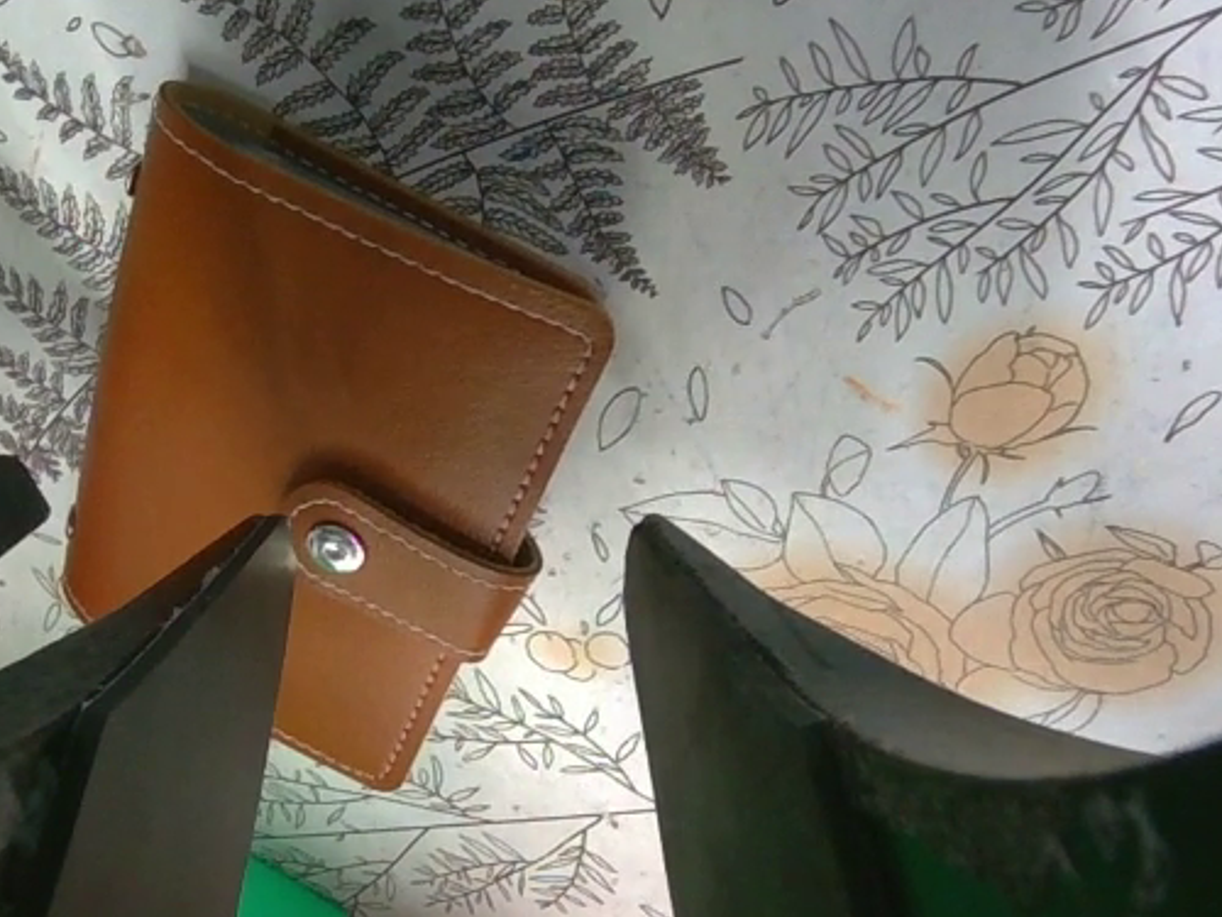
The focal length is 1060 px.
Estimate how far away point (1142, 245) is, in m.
0.132
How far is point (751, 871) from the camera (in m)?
0.085
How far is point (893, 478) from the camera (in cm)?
15.6
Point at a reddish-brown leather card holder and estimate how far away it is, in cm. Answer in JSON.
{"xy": [360, 350], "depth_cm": 15.2}
